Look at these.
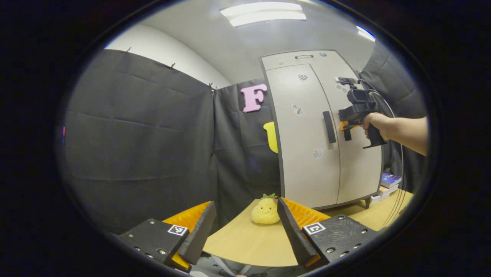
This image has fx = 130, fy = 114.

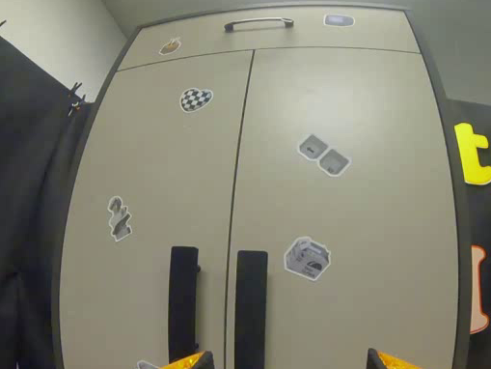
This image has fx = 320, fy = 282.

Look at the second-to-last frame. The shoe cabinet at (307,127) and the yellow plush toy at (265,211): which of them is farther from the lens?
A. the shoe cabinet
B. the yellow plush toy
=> B
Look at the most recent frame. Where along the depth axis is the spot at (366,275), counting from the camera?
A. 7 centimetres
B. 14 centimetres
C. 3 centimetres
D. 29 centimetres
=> D
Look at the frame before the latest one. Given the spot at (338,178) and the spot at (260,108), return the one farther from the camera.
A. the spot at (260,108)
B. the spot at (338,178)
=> A
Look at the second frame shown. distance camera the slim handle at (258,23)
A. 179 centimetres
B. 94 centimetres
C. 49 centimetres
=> C
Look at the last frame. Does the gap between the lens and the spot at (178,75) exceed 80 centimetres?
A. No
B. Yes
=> A
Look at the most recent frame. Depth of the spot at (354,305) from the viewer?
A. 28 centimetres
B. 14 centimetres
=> A
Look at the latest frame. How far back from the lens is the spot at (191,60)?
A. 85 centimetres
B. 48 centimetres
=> B
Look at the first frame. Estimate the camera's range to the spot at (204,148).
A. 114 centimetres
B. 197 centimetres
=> A
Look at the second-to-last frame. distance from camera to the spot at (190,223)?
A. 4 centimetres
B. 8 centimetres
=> B
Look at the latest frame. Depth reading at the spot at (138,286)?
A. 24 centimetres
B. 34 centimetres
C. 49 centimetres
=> B
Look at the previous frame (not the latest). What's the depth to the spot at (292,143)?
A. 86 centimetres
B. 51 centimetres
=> B
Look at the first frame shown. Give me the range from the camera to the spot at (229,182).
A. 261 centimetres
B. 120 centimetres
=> B
